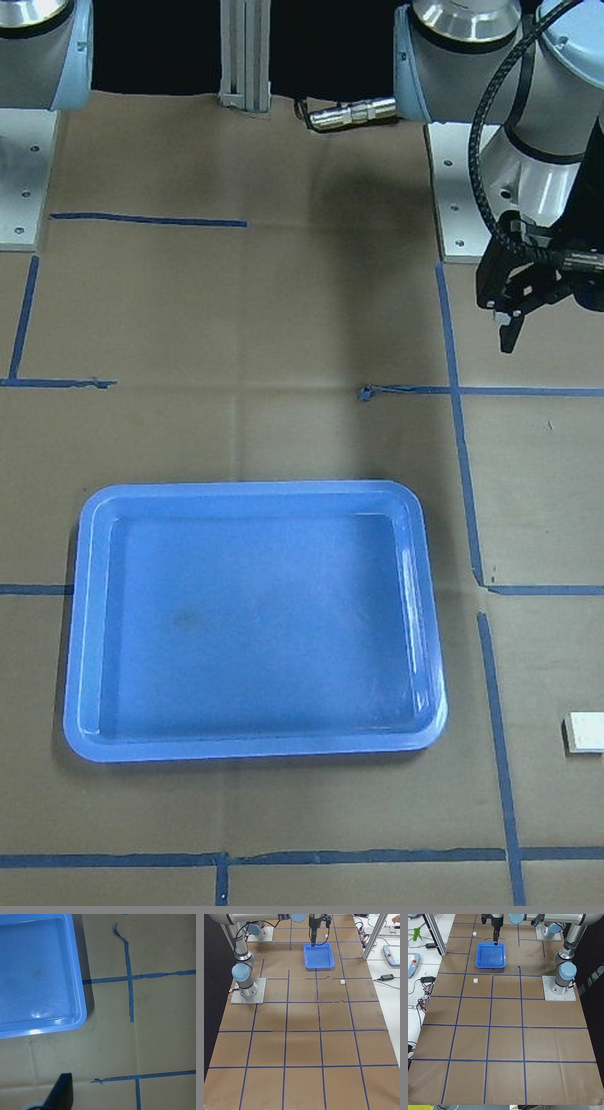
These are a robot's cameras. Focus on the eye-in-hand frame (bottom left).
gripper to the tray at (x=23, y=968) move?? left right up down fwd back left 22 cm, up 9 cm and forward 32 cm
